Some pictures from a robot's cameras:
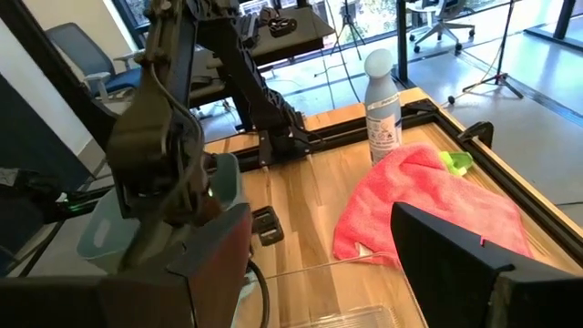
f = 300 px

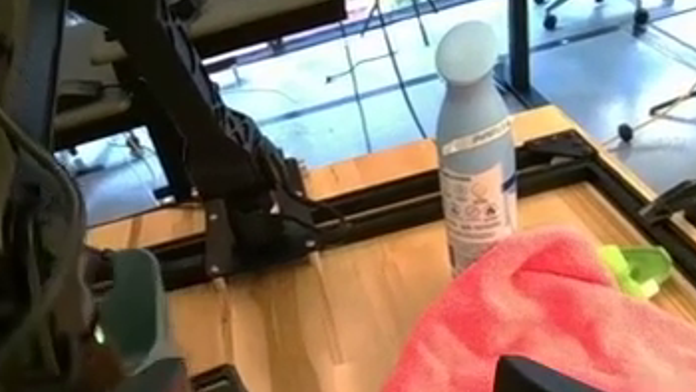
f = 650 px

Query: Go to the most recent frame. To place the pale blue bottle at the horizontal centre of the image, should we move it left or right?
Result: Left.
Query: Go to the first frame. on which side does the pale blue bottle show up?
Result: Right.
